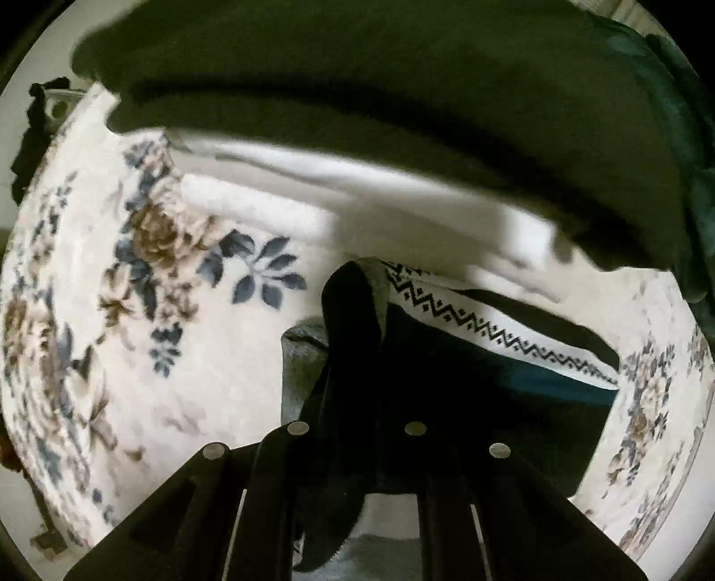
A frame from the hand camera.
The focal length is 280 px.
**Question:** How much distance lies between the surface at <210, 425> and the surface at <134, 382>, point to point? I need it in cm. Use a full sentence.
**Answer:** The real-world distance between the surface at <210, 425> and the surface at <134, 382> is approximately 8.5 centimetres.

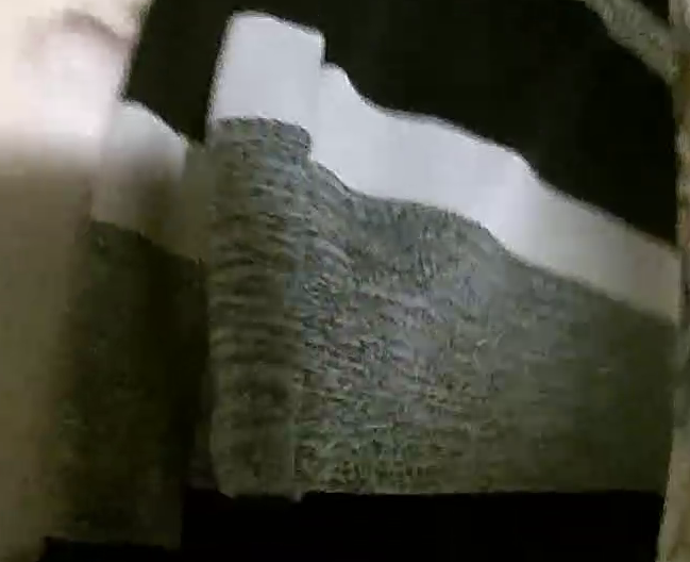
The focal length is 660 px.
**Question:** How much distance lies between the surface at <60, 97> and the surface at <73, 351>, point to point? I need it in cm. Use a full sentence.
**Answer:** The real-world distance between the surface at <60, 97> and the surface at <73, 351> is approximately 6.2 centimetres.

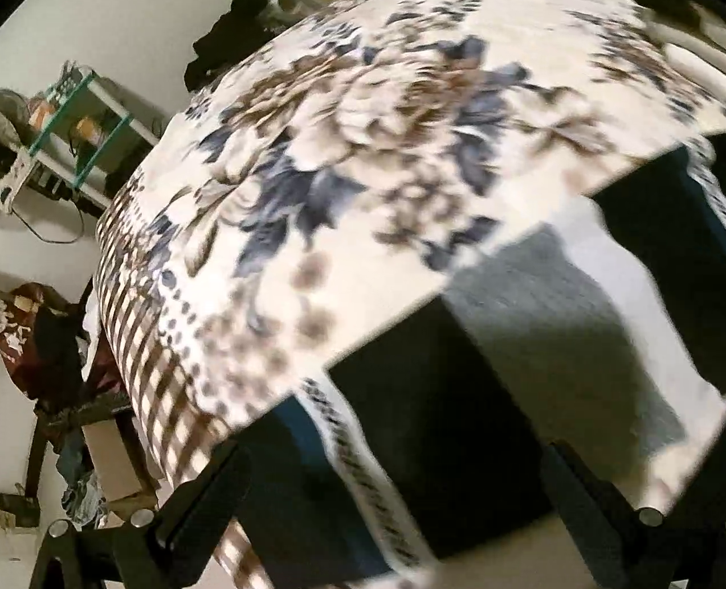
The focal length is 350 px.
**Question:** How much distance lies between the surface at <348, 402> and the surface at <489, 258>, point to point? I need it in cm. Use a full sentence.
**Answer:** The real-world distance between the surface at <348, 402> and the surface at <489, 258> is approximately 11.7 centimetres.

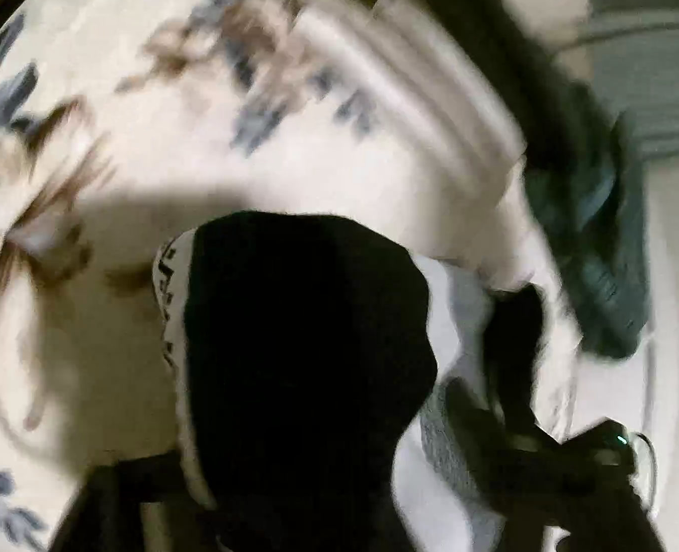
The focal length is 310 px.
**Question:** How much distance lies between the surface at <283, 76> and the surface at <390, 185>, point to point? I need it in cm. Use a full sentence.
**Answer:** The real-world distance between the surface at <283, 76> and the surface at <390, 185> is approximately 12.1 centimetres.

